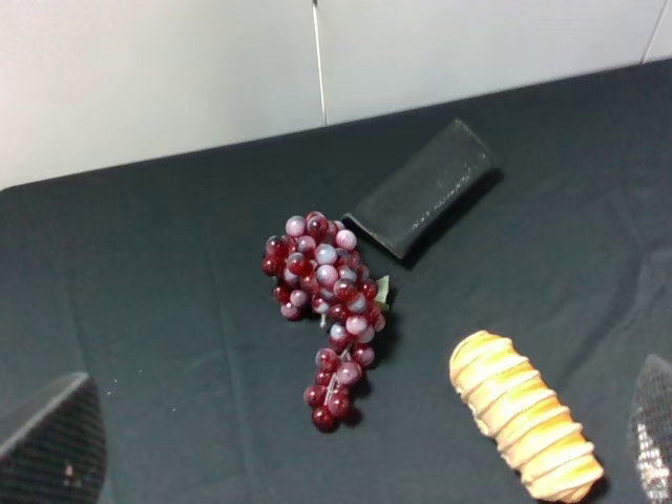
<question>whats closer to the camera the surface at column 174, row 382 or the surface at column 609, row 196</question>
<answer>the surface at column 174, row 382</answer>
<question>Is the surface at column 324, row 125 more distant from the camera than 500mm?</question>
<answer>yep</answer>
<question>the depth at the surface at column 336, row 126?</question>
<answer>roughly 749mm</answer>
<question>please estimate depth for the surface at column 253, row 357</question>
<answer>roughly 579mm</answer>
<question>The surface at column 336, row 126 and the surface at column 414, row 134: distance?</question>
<answer>roughly 91mm</answer>
<question>In this picture, how far from the camera is the surface at column 442, row 106?</question>
<answer>roughly 762mm</answer>
